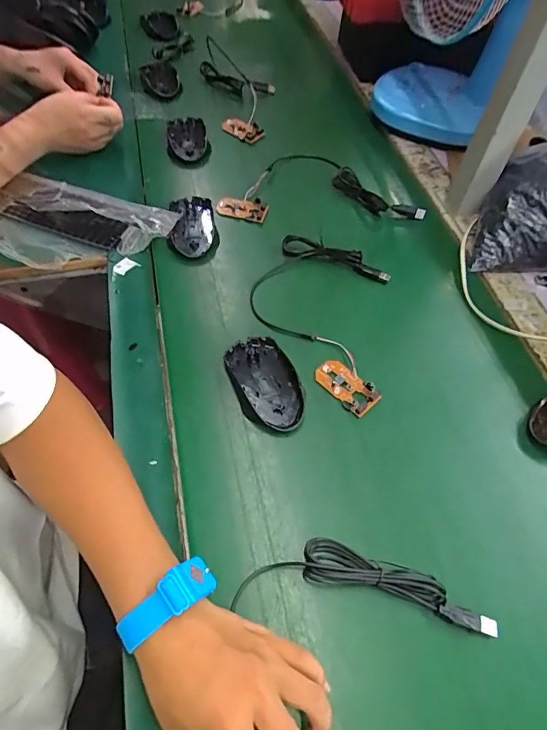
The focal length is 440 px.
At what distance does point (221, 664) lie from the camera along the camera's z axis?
266mm

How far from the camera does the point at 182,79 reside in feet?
2.721

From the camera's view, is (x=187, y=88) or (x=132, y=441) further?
(x=187, y=88)

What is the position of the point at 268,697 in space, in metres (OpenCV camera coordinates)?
(-0.003, 0.203, 0.261)

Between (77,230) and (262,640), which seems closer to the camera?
(262,640)

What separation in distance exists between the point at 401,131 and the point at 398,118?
0.020m

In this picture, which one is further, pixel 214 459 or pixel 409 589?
pixel 214 459

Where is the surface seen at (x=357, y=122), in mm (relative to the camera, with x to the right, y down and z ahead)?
(147, -423, 797)

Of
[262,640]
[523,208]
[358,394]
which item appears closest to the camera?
[262,640]

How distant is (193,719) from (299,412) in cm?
26.0

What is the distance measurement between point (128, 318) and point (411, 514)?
1.182ft

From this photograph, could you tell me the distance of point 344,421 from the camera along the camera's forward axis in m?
0.449

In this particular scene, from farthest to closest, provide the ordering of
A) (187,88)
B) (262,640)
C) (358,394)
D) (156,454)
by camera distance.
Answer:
(187,88), (358,394), (156,454), (262,640)

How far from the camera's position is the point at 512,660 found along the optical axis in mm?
335

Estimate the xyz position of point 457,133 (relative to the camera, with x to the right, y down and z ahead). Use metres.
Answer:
(0.286, -0.358, 0.708)

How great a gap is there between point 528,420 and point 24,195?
0.676 meters

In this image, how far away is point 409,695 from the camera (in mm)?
337

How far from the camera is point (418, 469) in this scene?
1.401 ft

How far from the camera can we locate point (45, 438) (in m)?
0.352

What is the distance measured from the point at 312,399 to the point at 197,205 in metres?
0.338

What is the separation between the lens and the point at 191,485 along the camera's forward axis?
1.335 ft

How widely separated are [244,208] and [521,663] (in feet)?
1.909

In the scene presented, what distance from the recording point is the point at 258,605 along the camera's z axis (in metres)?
0.350
